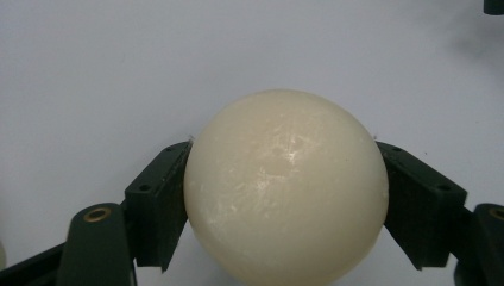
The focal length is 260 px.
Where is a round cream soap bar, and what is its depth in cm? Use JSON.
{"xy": [285, 184], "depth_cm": 6.5}
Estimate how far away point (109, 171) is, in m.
0.158
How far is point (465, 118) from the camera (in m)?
0.171
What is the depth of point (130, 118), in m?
0.174
